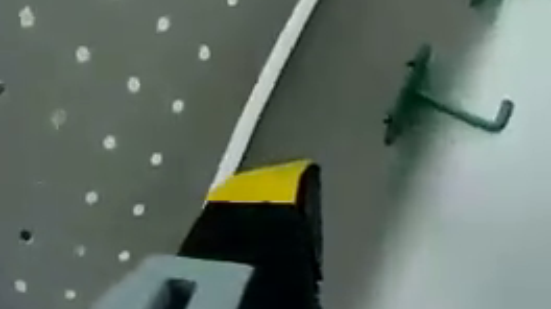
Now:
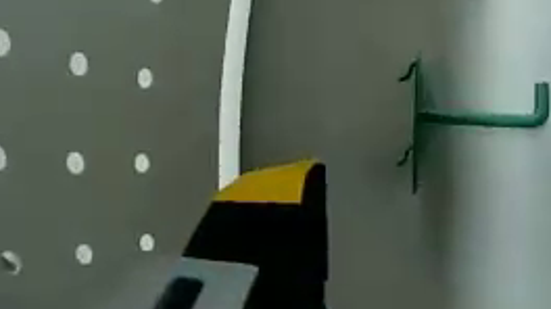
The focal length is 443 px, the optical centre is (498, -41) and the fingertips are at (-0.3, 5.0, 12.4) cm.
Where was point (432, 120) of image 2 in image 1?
[421, 101]
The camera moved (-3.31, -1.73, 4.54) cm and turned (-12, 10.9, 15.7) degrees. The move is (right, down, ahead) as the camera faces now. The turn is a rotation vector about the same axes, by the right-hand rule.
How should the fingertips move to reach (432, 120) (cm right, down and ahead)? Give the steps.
In image 1: (421, 101)
Lens distortion: small
Corrected for the turn = (421, 101) rotated by (12, -10.9, -15.7) degrees = (367, 35)
Disparity in y = 35 - 120 = -85 px
Pixels from centre = 35 - (-41) = 76 px
Depth = (focal length * move down - pixels from centre * move ahead) / disparity = (443 * (-1.73) - 76 * 4.54) / (-85) = (-766.39 - 345.04) / (-85) = -1111.43 / (-85) = 13.1 cm
Right of the camera: about -2.1 cm
Down from the camera: about 5.0 cm
Offset = (right, down, depth) - fingertips = (-2.1, 5.0, 13.1) - (-0.3, 5.0, 12.4) = (-1.8, 0.0, 0.7) cm
Between the fingers? maybe
